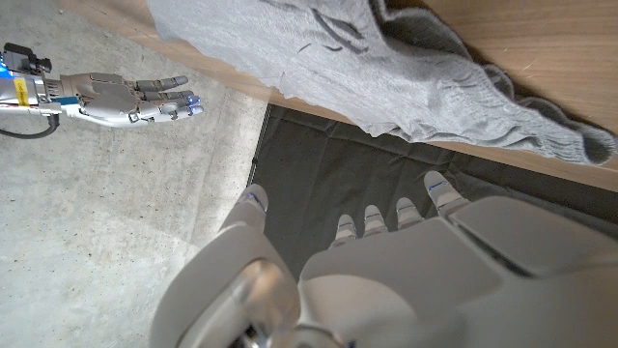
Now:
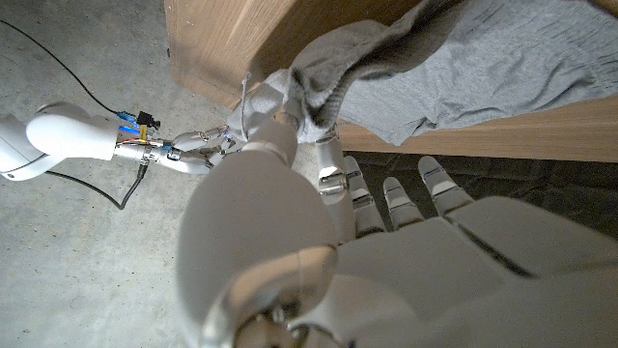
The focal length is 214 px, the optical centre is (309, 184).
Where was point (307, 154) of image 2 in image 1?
[242, 104]
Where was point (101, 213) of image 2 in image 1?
out of view
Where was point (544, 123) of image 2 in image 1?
hidden
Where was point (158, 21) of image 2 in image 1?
out of view
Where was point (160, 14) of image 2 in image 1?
out of view
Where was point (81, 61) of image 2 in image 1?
out of view
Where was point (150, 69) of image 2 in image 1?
out of view
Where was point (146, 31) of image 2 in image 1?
out of view
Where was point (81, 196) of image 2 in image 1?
out of view
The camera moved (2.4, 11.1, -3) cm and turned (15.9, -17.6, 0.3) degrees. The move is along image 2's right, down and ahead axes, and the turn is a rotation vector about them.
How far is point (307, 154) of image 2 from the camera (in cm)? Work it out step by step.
Same point in image 1: (242, 104)
Lens distortion: small, but non-square pixels can throw off triangulation
Estimated depth ≈ 114.4 cm
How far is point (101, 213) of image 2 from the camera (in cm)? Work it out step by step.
Same point in image 1: out of view, so can't triangulate
Estimated depth ≈ 79.8 cm
